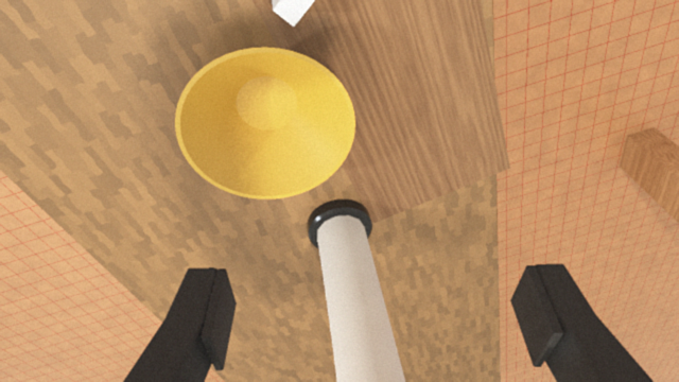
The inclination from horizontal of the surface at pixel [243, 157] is 48°.
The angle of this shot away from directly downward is 42°.
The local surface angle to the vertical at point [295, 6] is 90°.
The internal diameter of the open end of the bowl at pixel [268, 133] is 0.165 meters.
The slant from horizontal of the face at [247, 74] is 47°.
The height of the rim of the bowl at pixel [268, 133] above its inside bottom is 0.057 meters.
